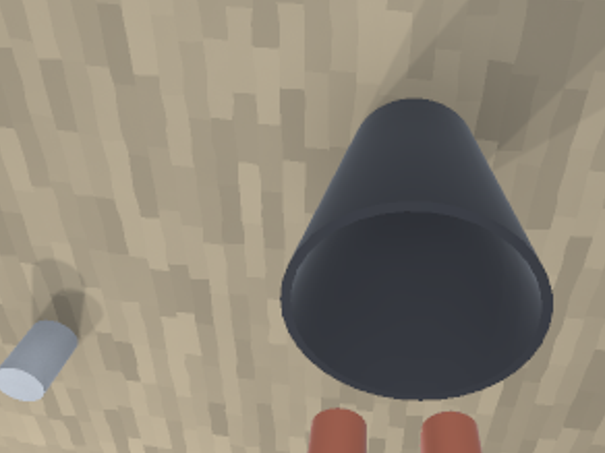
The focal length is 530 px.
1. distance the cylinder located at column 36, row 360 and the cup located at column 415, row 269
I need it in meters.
About 0.218 meters apart.
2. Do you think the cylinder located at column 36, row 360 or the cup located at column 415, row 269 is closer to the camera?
The cup is closer to the camera.
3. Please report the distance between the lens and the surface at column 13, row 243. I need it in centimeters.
The surface at column 13, row 243 sits about 29.7 centimeters away.
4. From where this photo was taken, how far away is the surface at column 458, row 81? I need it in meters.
0.202 meters from the camera.
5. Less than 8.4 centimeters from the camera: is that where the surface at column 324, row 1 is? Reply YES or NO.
NO
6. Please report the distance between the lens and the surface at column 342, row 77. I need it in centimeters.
Its depth is about 21.0 centimeters.
